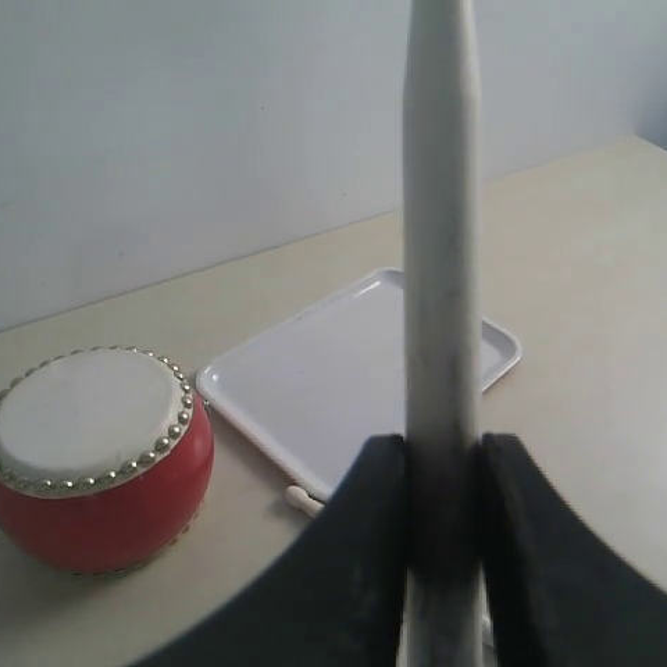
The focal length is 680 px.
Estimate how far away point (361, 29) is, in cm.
68.4
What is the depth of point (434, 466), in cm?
10.9
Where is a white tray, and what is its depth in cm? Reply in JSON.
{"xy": [309, 388], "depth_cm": 60.5}
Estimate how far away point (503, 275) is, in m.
0.77
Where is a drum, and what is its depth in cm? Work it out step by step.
Pixel: (102, 434)
Endpoints: (103, 349), (103, 571)
Span in the image = 571 - 349 = 222 px
Physical span ≈ 14.4 cm
Depth = focal length × physical span / span in the image = 680 × 14.4 / 222 = 44.1 cm
